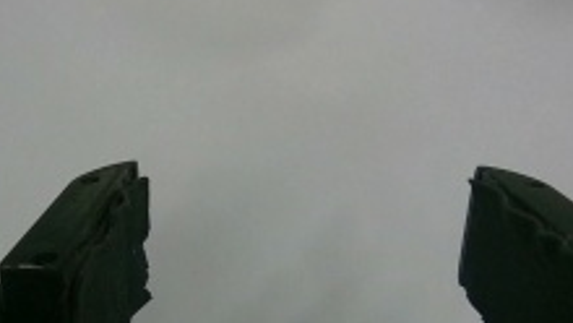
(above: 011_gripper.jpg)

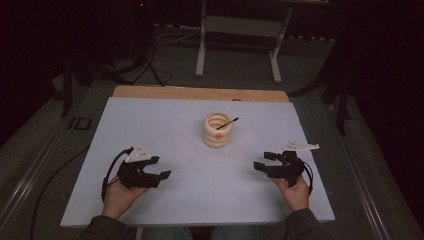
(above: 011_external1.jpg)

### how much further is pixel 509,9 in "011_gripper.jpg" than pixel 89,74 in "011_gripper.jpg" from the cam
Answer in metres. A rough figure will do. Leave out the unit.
0.06

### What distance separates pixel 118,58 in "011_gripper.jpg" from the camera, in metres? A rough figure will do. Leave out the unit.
0.24

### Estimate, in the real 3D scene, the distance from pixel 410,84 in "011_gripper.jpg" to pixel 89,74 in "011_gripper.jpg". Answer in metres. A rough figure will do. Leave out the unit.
0.14

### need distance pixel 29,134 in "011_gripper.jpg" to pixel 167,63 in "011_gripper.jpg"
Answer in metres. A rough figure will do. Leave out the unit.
0.06

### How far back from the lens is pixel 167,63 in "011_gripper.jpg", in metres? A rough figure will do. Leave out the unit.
0.24

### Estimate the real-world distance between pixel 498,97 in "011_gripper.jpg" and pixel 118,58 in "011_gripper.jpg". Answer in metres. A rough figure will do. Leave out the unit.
0.17

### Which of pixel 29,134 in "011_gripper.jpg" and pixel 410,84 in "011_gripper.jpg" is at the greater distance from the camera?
pixel 410,84 in "011_gripper.jpg"

